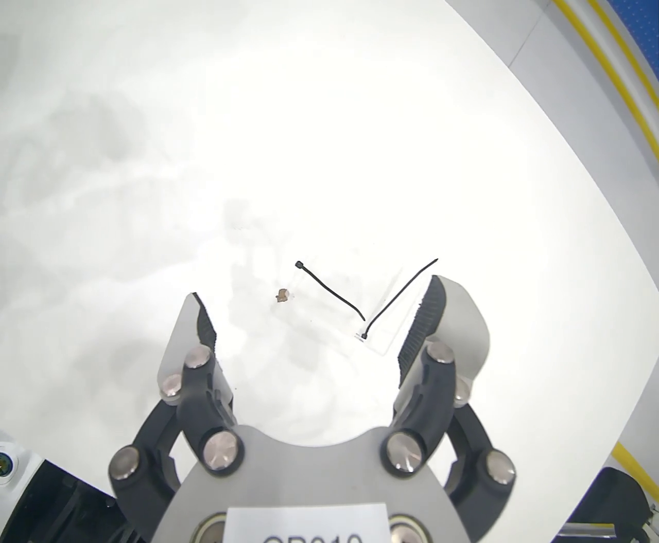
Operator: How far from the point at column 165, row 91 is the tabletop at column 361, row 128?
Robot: 17.8 cm or so.
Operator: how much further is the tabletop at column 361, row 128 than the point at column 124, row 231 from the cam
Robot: The gap is 3.8 cm.
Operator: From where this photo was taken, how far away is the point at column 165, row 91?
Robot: That's 20.6 cm.
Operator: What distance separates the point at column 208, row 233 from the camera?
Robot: 21.6 cm or so.
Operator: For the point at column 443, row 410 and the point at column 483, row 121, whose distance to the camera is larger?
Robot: The point at column 483, row 121 is the more distant one.
